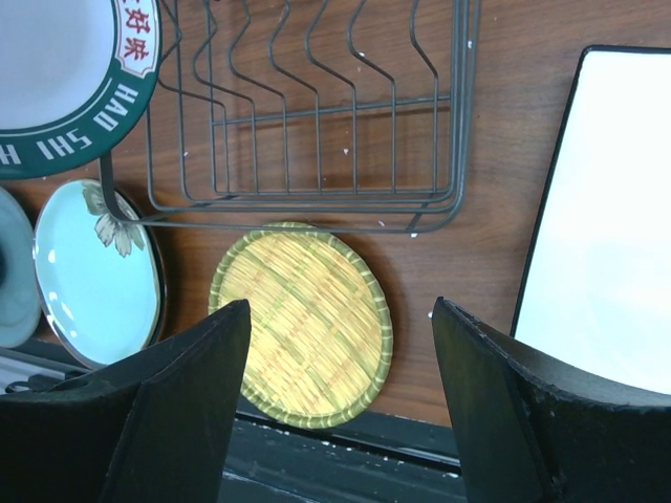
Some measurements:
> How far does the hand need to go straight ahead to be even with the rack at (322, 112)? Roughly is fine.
~9 in
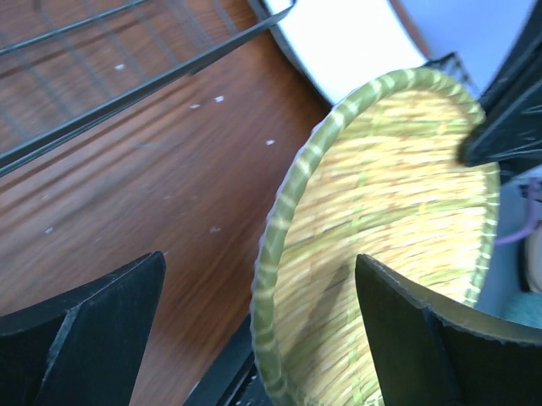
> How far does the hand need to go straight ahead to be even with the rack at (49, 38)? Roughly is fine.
~7 in
